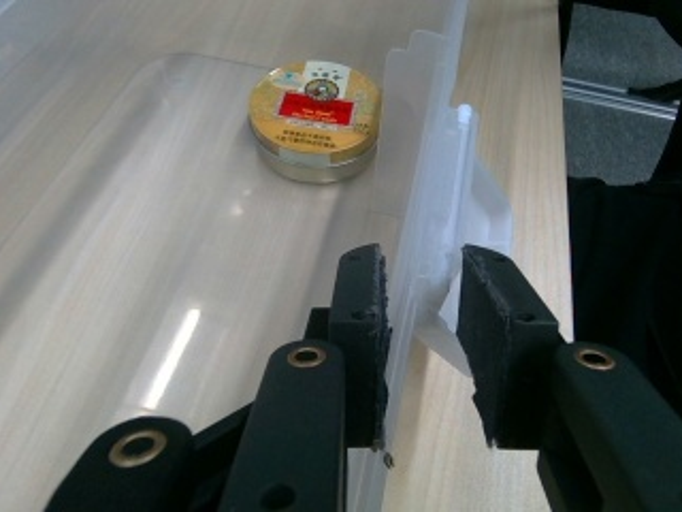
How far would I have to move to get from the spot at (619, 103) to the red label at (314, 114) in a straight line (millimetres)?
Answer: approx. 1290 millimetres
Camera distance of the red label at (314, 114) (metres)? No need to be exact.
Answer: approx. 0.23 metres
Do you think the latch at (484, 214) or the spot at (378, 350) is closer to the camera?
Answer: the spot at (378, 350)
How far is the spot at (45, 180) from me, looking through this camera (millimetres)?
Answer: approx. 246 millimetres
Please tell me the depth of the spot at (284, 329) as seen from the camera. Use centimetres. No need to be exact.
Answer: approx. 20 centimetres
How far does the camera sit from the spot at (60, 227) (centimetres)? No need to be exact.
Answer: approx. 23 centimetres
